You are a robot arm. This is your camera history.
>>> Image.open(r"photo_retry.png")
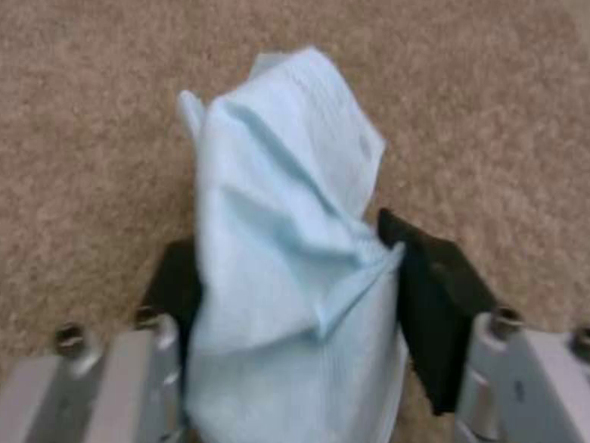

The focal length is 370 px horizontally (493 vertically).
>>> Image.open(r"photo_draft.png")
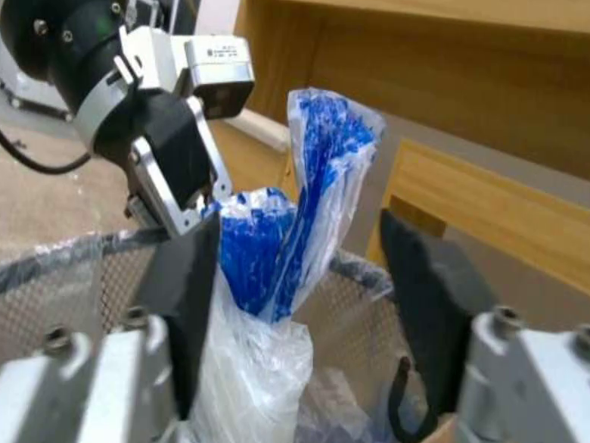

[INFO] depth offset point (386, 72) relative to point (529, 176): 27.1 cm
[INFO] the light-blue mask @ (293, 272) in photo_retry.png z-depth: 11.2 cm
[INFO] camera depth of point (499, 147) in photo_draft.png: 107.0 cm
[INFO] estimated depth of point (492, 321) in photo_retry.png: 7.9 cm
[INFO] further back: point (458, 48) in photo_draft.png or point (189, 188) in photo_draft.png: point (458, 48) in photo_draft.png
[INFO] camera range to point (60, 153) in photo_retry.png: 15.0 cm
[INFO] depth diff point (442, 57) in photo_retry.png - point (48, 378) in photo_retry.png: 14.8 cm
